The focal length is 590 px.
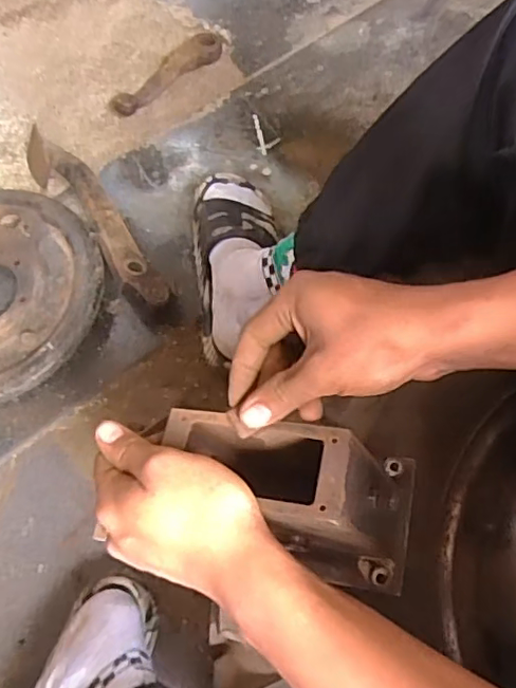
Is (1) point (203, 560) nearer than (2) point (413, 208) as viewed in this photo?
Yes

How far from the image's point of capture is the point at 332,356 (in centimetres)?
31.5

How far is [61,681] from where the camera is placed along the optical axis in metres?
0.485

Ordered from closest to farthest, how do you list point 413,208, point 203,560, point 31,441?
point 203,560 < point 413,208 < point 31,441

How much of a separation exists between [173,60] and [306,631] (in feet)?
2.728

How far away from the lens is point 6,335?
719 mm

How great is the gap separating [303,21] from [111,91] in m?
0.318

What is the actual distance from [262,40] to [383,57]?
0.628 ft

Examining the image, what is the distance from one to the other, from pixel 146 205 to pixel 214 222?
0.158 m

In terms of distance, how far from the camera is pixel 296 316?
342mm

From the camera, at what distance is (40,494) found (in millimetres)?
671

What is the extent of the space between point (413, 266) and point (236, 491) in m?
0.318

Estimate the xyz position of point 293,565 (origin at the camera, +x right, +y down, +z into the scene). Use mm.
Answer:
(19, 114, 299)

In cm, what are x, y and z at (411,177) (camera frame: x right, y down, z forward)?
(12.9, -13.7, 48.2)

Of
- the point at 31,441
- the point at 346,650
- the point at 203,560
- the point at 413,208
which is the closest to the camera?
the point at 346,650

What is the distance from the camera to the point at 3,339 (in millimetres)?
716

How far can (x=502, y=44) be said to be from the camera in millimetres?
410

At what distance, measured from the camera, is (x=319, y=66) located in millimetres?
898

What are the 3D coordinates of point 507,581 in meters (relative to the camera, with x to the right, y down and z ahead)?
(0.213, 0.202, 0.481)

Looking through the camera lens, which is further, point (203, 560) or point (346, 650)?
point (203, 560)

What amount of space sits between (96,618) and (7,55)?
2.669 ft

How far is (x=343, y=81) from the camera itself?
88.4 centimetres
